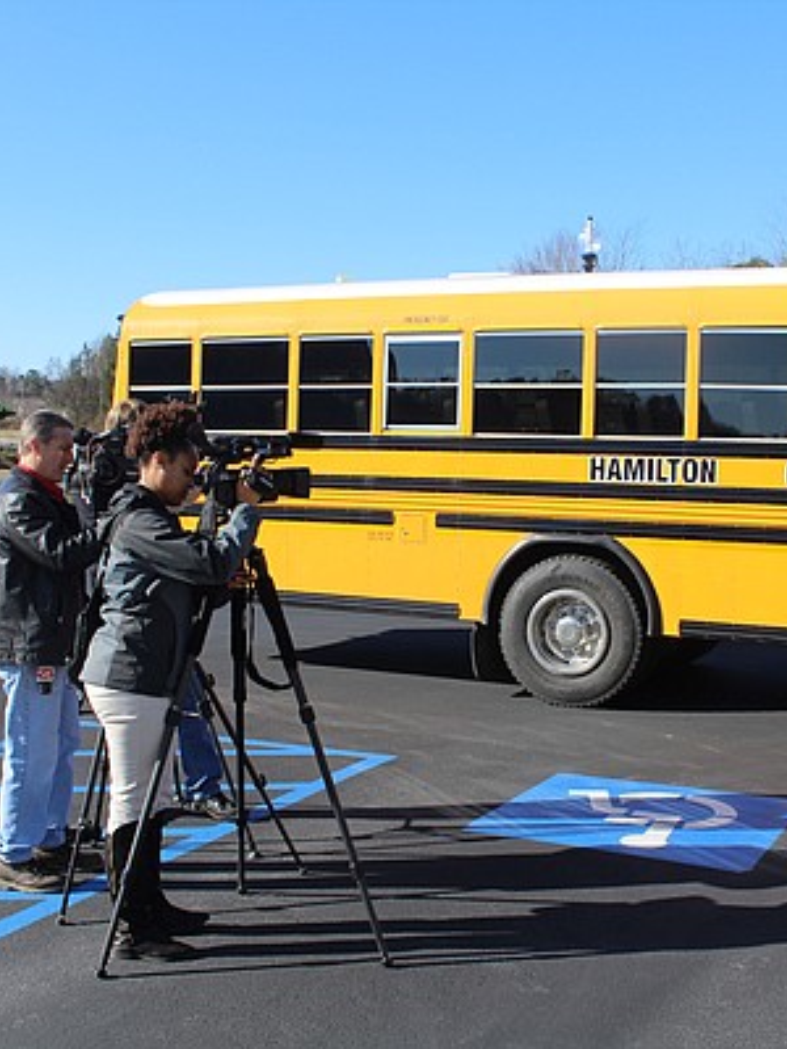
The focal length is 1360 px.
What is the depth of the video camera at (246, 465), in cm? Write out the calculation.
Opposite edges: (197, 478), (311, 478)
True size ≈ 39.6 cm
Apparent size = 311 − 197 = 114 px
Depth = focal length × true size / apparent size = 1360 × 39.6 / 114 = 472.4 cm
